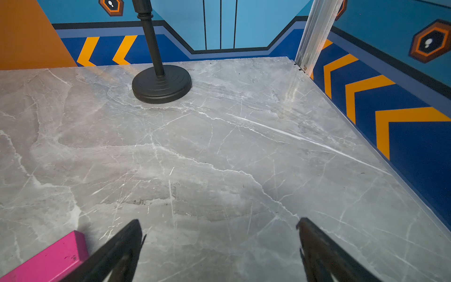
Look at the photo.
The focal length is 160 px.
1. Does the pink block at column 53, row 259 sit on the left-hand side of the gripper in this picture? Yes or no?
yes
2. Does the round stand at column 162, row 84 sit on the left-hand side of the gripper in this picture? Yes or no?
yes
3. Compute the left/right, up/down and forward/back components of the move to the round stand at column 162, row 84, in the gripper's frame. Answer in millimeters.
left 114 mm; up 38 mm; forward 248 mm
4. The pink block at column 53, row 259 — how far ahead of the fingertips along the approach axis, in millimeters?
14 mm
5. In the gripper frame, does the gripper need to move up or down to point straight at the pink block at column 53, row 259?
down
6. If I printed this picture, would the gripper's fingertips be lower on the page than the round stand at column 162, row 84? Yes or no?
yes
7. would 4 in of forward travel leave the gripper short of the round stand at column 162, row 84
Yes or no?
yes
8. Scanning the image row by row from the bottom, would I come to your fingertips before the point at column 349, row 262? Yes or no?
no
